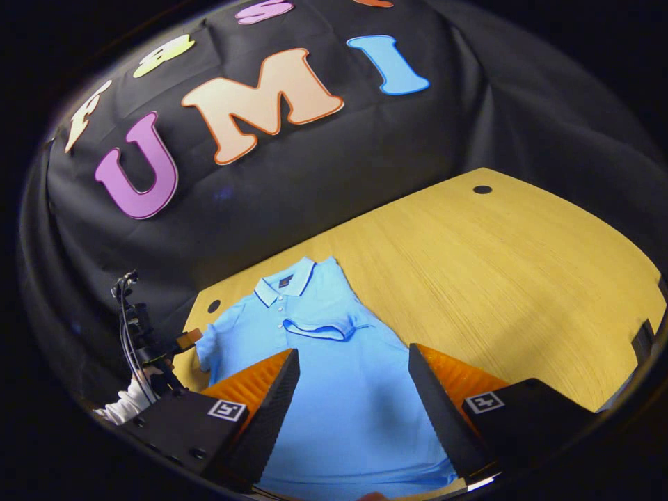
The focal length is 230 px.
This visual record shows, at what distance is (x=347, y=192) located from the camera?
1.952 feet

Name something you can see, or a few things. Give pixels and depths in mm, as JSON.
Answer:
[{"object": "wooden table", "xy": [517, 264], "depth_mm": 269}]

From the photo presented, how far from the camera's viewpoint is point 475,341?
0.22 metres

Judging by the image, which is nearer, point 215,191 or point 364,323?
point 364,323

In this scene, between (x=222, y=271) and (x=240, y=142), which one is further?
(x=222, y=271)

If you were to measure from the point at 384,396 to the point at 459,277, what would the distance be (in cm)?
22.9

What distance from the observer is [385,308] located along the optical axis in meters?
0.33

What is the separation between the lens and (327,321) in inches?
14.14

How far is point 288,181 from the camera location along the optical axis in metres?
0.55

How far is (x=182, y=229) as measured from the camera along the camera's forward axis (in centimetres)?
53.8

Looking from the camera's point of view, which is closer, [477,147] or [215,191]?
[215,191]

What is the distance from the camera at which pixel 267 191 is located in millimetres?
548

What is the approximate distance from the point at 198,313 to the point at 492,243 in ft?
2.55

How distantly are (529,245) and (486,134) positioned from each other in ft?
1.83

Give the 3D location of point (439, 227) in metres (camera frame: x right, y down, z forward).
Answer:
(0.224, -0.056, 0.436)

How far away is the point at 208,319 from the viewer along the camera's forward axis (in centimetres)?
51.8

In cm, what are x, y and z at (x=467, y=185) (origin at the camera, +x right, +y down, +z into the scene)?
(38.0, -21.7, 53.3)

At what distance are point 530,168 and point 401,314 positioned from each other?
3.047ft
